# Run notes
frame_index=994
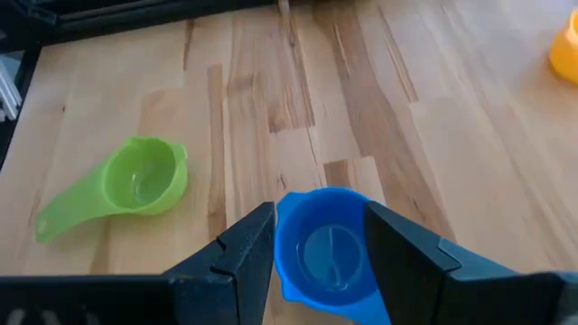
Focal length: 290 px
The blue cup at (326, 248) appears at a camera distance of 224 mm.
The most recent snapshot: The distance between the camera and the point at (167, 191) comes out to 225 mm.
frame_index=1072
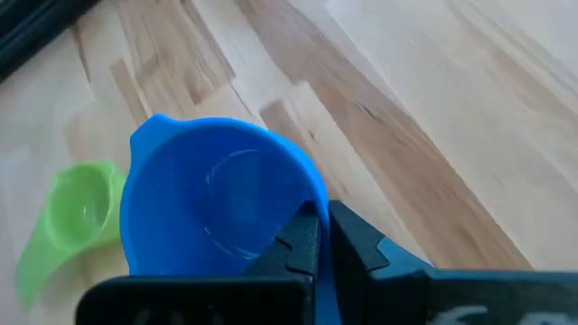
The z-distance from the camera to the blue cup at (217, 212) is 145 mm.
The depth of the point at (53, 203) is 228 mm.
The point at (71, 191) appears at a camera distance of 235 mm.
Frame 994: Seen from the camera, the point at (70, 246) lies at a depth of 249 mm.
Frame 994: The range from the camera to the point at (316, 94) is 289 mm.
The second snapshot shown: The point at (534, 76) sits 181 mm from the camera.
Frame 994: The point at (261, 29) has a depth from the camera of 337 mm.
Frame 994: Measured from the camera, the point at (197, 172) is 267 mm away.
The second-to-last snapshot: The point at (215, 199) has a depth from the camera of 253 mm.
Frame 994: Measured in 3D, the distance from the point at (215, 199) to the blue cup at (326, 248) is 103 mm.
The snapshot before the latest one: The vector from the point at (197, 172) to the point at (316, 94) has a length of 136 mm.
